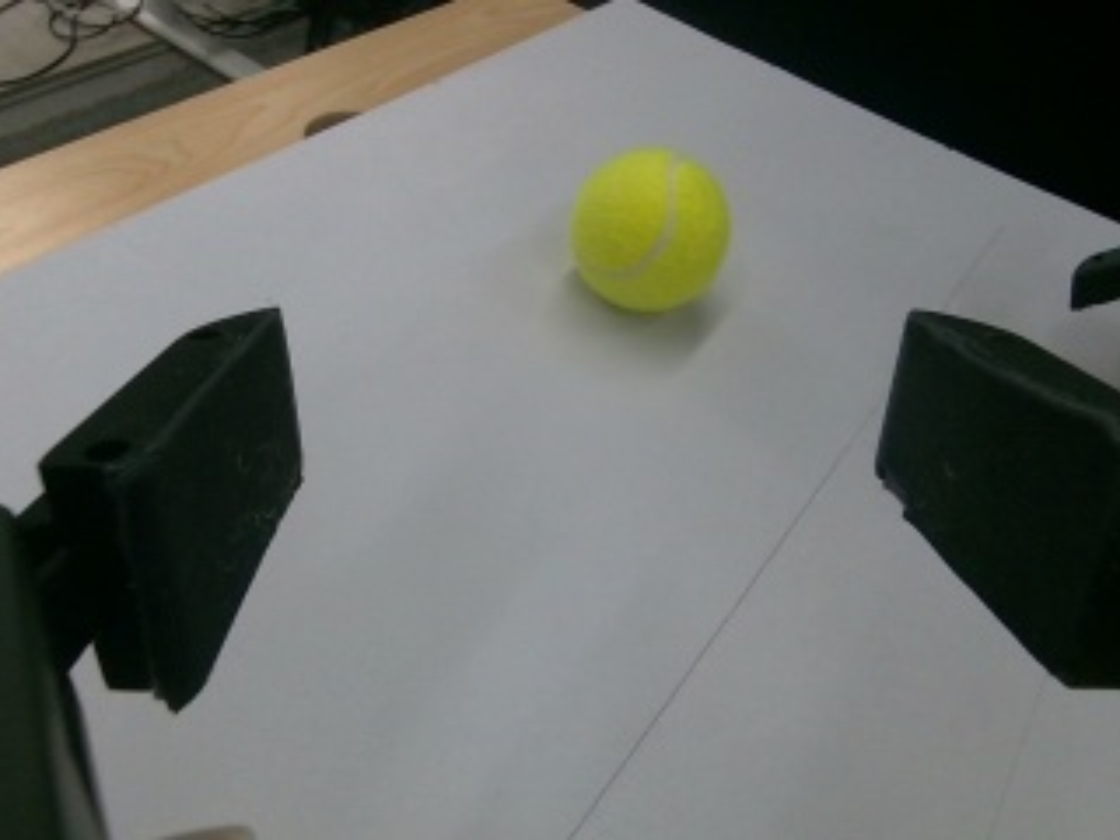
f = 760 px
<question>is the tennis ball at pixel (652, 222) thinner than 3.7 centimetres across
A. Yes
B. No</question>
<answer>B</answer>
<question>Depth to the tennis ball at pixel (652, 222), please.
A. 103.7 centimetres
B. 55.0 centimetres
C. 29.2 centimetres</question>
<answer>C</answer>
